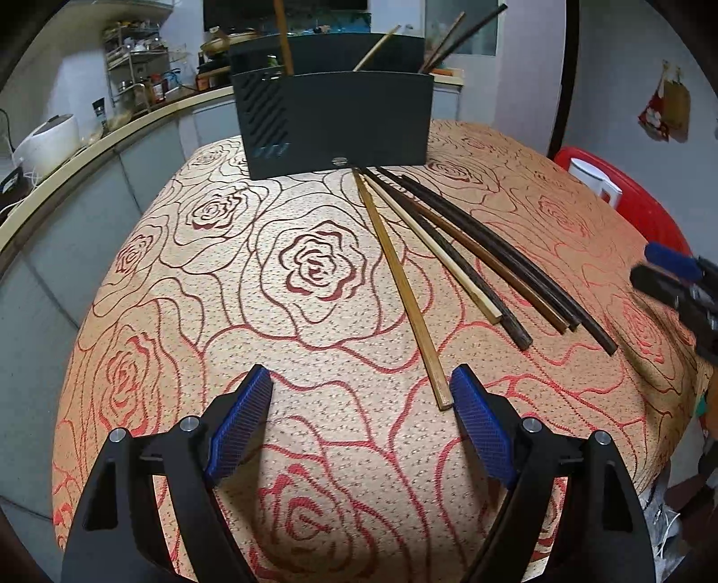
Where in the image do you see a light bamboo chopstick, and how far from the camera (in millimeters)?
[397,278], 163 millimeters

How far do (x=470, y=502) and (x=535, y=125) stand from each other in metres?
1.19

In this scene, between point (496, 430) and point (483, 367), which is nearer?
point (496, 430)

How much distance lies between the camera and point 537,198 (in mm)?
256

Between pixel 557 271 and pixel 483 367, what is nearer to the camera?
pixel 483 367

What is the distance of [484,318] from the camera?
0.473 ft

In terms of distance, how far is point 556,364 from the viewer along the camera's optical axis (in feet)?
0.40

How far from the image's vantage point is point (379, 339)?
137 mm

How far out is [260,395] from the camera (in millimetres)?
103

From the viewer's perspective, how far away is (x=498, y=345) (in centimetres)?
13.2

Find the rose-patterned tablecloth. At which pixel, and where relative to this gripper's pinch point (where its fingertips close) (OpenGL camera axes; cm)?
[189, 287], offset (-11.5, 4.1, -3.3)

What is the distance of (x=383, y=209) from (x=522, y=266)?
0.12m

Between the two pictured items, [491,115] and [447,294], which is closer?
[447,294]

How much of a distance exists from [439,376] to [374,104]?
261 millimetres

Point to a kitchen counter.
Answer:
(93,151)

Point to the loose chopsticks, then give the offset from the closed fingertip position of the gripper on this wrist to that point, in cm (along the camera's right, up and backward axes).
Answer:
(494,261), offset (9.2, 5.9, -3.9)

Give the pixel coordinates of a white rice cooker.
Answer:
[47,144]

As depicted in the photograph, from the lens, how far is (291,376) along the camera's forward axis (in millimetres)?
123

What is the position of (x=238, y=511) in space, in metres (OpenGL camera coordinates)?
(-0.048, -0.086, -0.078)

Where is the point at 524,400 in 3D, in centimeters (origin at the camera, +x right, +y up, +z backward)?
(8.0, -5.0, -11.0)

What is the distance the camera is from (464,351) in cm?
13.1

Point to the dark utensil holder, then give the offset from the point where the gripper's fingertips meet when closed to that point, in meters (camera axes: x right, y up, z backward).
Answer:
(337, 119), offset (-0.021, 0.218, -0.111)

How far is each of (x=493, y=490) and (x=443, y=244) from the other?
0.15 m
